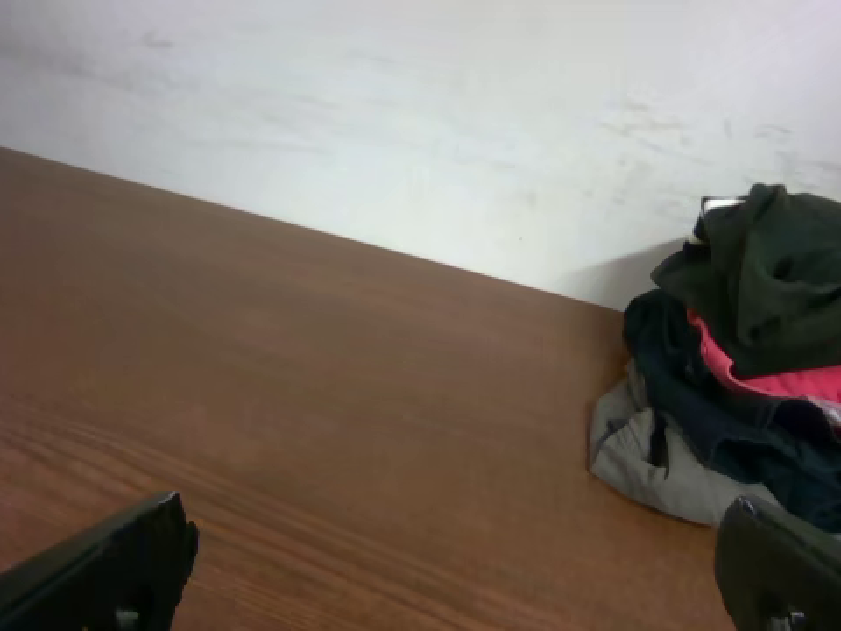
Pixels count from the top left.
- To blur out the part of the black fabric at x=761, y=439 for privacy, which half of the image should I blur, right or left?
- right
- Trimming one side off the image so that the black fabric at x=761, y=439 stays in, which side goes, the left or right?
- left
